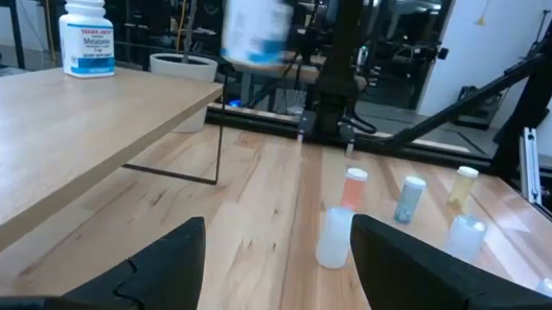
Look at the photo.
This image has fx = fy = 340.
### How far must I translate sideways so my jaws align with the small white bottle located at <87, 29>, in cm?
left: 18.1 cm

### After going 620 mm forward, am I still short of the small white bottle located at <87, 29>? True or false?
false

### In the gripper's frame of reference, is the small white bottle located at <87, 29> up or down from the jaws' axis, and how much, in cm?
up: 7.8 cm

